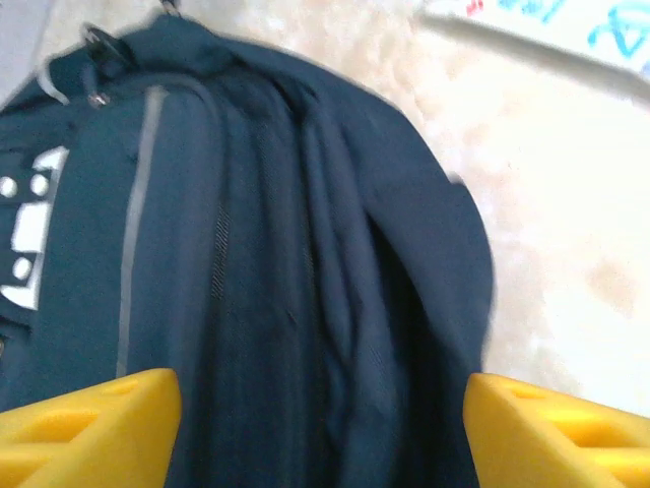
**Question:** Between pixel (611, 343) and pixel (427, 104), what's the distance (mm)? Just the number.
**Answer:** 160

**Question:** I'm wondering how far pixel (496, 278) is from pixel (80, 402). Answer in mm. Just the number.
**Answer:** 183

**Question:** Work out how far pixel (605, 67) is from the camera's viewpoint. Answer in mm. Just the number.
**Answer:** 204

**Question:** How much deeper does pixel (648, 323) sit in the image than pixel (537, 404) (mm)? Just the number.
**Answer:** 94

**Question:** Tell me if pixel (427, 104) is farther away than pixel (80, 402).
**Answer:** Yes

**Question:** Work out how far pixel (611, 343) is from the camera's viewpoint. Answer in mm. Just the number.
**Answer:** 171

